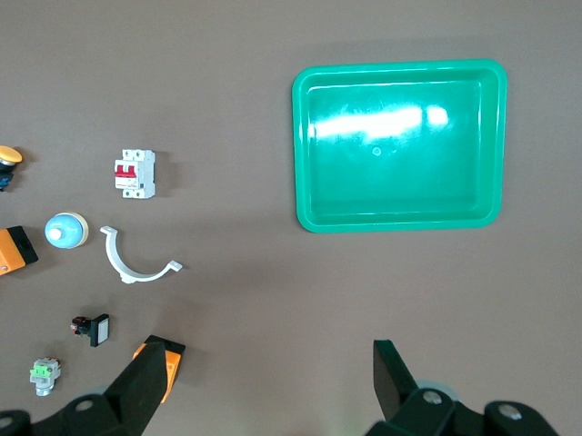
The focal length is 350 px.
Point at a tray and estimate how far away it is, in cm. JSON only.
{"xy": [398, 141], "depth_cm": 57.9}
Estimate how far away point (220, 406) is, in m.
0.677
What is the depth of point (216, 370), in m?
0.664
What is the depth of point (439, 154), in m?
0.580
